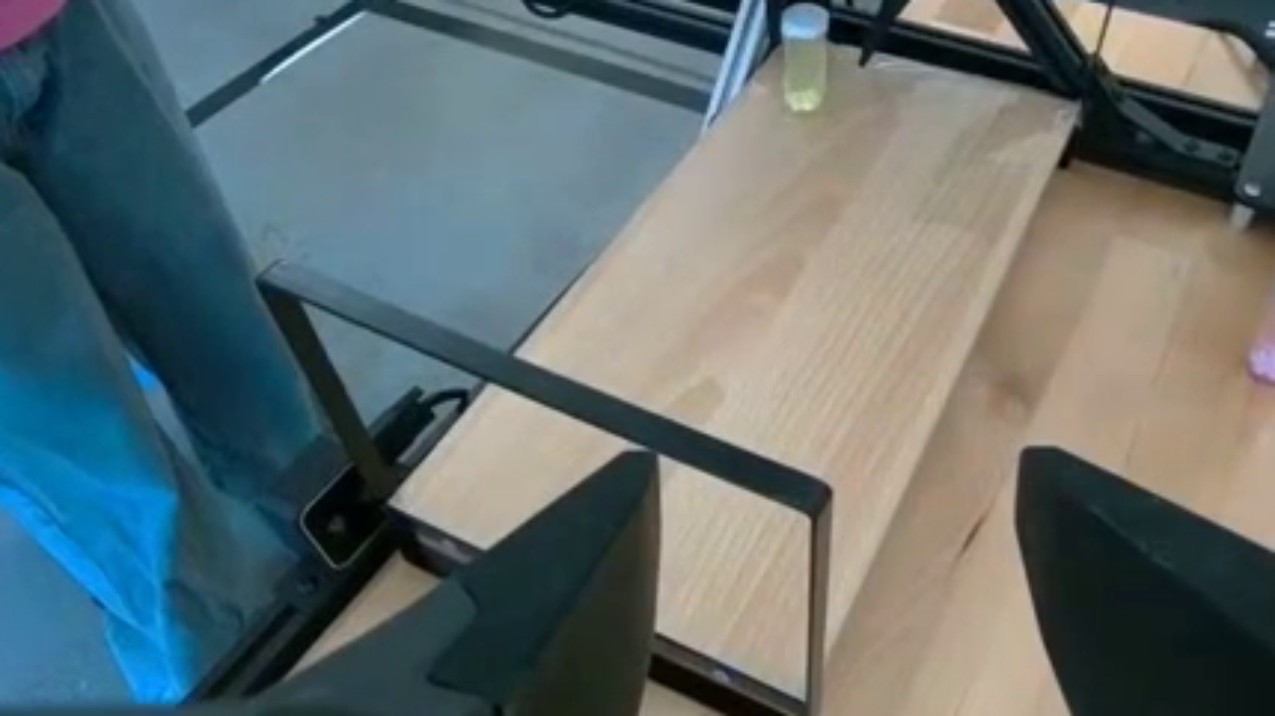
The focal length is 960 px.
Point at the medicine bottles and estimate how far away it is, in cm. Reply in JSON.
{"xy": [809, 54], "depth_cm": 56.3}
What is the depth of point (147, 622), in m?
1.05
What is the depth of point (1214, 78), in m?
0.68
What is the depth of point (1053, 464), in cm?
10.3
